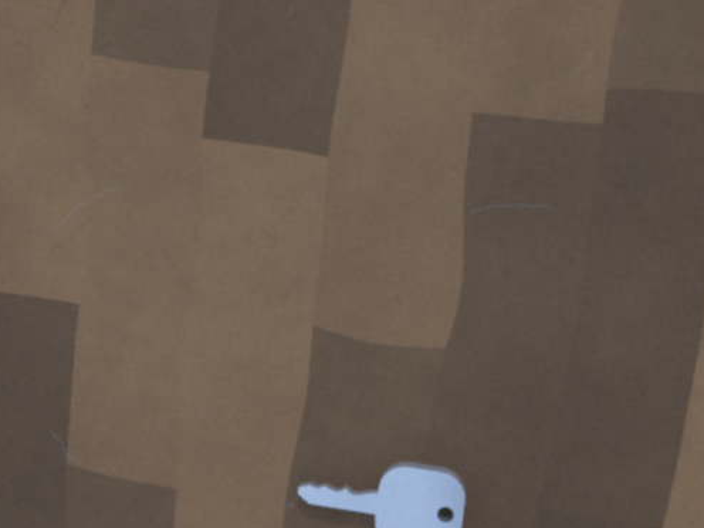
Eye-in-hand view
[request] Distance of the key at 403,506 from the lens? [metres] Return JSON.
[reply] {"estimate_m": 0.204}
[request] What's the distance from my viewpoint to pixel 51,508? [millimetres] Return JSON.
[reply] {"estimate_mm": 223}
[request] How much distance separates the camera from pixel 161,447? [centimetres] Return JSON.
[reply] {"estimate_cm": 21.6}
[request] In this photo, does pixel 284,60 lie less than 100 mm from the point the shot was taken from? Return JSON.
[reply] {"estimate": false}
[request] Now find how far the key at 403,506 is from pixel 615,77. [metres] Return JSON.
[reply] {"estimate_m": 0.113}
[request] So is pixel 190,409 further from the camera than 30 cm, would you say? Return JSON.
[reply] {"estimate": false}
